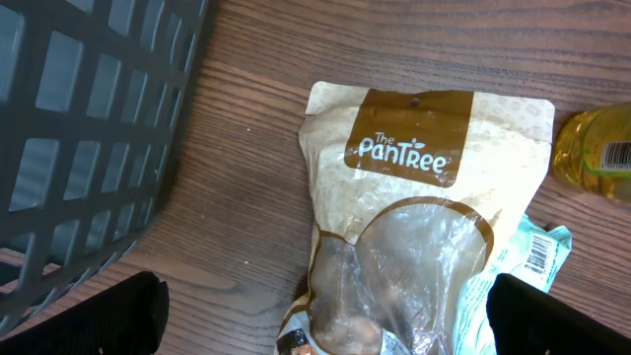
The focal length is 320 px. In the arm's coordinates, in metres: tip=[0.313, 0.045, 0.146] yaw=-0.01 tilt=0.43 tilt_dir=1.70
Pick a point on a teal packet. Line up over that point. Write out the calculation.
Teal packet: pixel (530, 259)
Where the gripper would land: (327, 225)
Offset right in the image ≈ 0.138 m
Offset up in the image ≈ -0.024 m
Image right, in the arm's axes = (cos(yaw), sin(yaw)) = (cos(-0.01), sin(-0.01)) = (1.000, -0.010)
Image up, in the arm's axes = (-sin(yaw), cos(yaw)) = (0.010, 1.000)
Move = offset right × image right + offset up × image up = 0.138 × (1.000, -0.010) + (-0.024) × (0.010, 1.000) = (0.138, -0.025) m
Goal = tip + move = (0.313, 0.045) + (0.138, -0.025) = (0.451, 0.020) m
Length of the move = √(0.138² + (-0.025)²) = 0.140 m
Already lined up (within 0.02 m)? 0.140 ≥ 0.02, so no
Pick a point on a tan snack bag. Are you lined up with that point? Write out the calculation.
Tan snack bag: pixel (428, 159)
Where the gripper would land: (327, 225)
Offset right in the image ≈ 0.062 m
Offset up in the image ≈ 0.043 m
Image right, in the arm's axes = (cos(yaw), sin(yaw)) = (cos(-0.01), sin(-0.01)) = (1.000, -0.010)
Image up, in the arm's axes = (-sin(yaw), cos(yaw)) = (0.010, 1.000)
Move = offset right × image right + offset up × image up = 0.062 × (1.000, -0.010) + 0.043 × (0.010, 1.000) = (0.062, 0.042) m
Goal = tip + move = (0.313, 0.045) + (0.062, 0.042) = (0.375, 0.087) m
Length of the move = √(0.062² + 0.042²) = 0.075 m
Lined up (within 0.02 m)? 0.075 ≥ 0.02, so no
